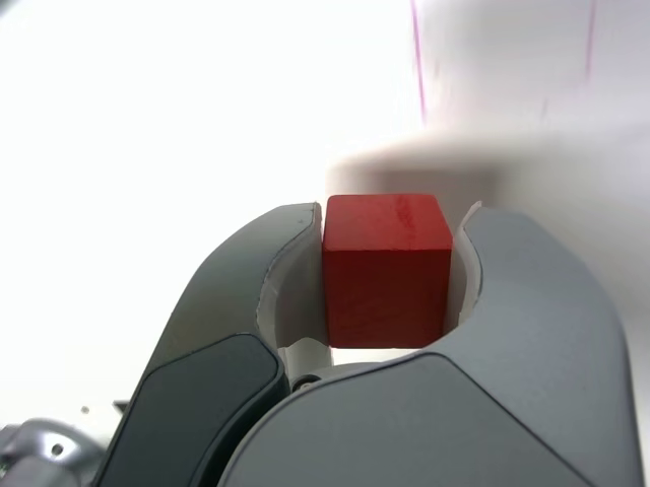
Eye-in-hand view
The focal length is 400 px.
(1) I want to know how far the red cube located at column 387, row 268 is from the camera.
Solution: 109mm
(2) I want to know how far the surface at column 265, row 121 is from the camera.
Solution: 189mm
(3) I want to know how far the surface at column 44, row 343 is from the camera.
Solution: 328mm
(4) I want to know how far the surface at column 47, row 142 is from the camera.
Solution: 222mm
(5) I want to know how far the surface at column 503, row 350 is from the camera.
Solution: 63mm
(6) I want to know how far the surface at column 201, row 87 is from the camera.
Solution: 187mm
